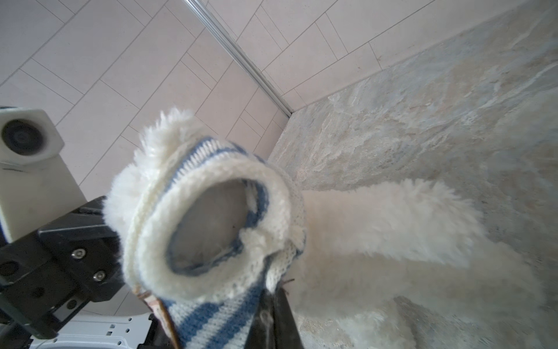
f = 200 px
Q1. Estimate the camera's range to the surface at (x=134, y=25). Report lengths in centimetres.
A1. About 60.7 cm

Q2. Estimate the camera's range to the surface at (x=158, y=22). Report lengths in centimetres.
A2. About 63.7 cm

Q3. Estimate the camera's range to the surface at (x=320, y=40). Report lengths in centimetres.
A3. About 57.7 cm

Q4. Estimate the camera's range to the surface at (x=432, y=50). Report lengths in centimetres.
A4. About 42.8 cm

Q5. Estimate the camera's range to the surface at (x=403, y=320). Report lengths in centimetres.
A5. About 23.1 cm

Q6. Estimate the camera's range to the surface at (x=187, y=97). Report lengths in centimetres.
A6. About 69.0 cm

